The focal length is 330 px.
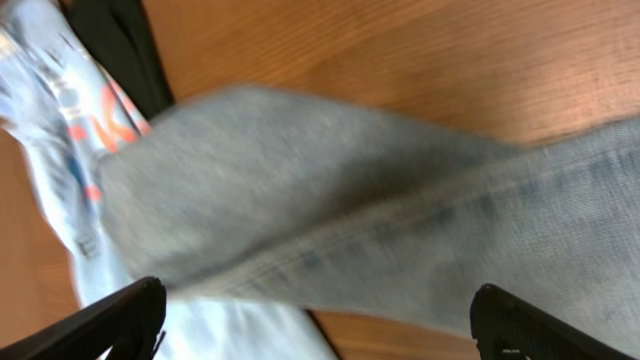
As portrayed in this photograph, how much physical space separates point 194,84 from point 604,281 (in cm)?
25.6

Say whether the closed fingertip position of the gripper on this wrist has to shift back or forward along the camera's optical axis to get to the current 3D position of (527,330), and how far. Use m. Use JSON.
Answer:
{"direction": "back", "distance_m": 0.024}

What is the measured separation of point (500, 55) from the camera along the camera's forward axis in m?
0.14

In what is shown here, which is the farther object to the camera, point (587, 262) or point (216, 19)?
point (216, 19)

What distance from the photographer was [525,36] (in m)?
0.14

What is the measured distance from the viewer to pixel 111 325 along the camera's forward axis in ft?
0.23

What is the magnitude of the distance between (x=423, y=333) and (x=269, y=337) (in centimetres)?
9.4

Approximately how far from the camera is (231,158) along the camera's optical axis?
8.73 inches

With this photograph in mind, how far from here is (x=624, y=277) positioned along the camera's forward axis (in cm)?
12.7

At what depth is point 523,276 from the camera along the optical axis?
0.14 meters

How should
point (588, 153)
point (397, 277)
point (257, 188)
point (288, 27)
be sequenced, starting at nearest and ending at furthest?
point (588, 153) < point (397, 277) < point (288, 27) < point (257, 188)

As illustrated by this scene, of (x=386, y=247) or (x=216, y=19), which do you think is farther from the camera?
(x=216, y=19)

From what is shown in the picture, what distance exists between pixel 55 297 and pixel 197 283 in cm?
26.4

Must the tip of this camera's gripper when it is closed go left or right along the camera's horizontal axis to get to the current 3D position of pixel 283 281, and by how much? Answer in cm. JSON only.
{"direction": "left", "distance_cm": 2.4}

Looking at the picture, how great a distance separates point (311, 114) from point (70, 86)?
0.717 ft

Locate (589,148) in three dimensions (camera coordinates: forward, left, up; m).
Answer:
(0.129, -0.108, 0.013)

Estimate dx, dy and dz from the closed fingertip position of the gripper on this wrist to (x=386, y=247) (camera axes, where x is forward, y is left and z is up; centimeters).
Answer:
(7.9, -3.6, -0.2)

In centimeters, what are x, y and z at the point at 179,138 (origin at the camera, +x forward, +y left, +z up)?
(23.4, 10.3, 3.1)

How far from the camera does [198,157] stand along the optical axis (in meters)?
0.23

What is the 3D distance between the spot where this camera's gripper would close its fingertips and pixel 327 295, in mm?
105

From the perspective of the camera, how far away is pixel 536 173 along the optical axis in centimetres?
13.9

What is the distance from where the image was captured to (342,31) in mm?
176

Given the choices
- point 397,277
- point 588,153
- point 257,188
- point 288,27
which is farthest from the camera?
point 257,188

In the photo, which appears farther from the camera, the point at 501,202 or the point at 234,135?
the point at 234,135

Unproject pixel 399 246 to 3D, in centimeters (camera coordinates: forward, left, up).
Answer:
(17.0, -4.1, -3.4)

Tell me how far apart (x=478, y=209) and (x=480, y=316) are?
2.77 inches

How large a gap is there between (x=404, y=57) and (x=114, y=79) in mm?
230
